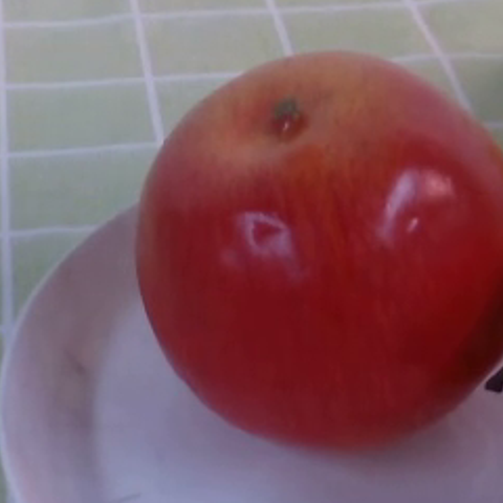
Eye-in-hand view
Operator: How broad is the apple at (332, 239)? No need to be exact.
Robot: 8 cm.
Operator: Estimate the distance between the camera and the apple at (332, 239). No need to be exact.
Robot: 23 cm.
